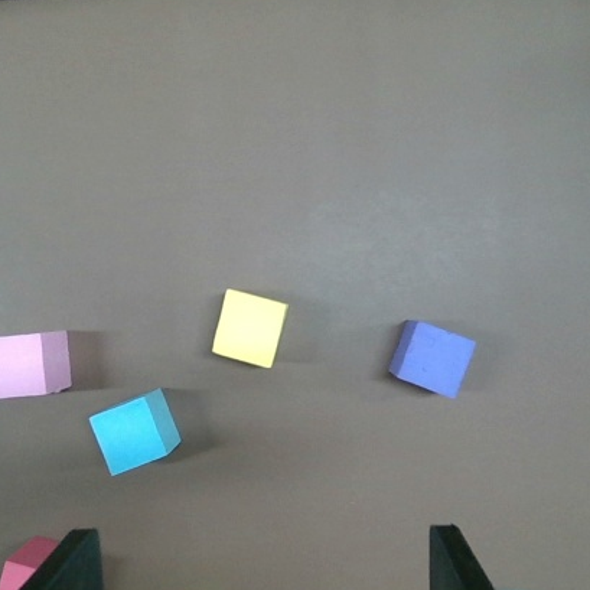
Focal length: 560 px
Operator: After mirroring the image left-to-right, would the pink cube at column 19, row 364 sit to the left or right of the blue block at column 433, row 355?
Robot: Right.
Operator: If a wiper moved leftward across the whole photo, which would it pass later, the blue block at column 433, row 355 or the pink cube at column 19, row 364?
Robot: The pink cube.
